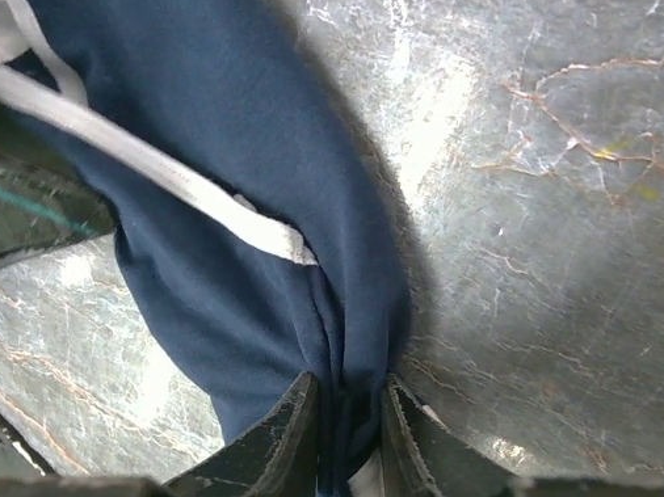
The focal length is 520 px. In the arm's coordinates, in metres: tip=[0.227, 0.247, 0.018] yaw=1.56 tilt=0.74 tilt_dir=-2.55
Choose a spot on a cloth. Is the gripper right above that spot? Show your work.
Cloth: at (200, 74)
Where the gripper would land: (350, 382)
Offset right in the image ≈ -0.046 m
Offset up in the image ≈ 0.086 m
Image right, in the arm's axes = (cos(yaw), sin(yaw)) = (cos(1.56), sin(1.56)) = (0.011, 1.000)
Image up, in the arm's axes = (-sin(yaw), cos(yaw)) = (-1.000, 0.011)
Move = offset right × image right + offset up × image up = -0.046 × (0.011, 1.000) + 0.086 × (-1.000, 0.011) = (-0.087, -0.045) m
Goal = tip + move = (0.227, 0.247) + (-0.087, -0.045) = (0.140, 0.202) m
Length of the move = √((-0.087)² + (-0.045)²) = 0.098 m
Lined up (within 0.02 m)? 0.098 ≥ 0.02, so no
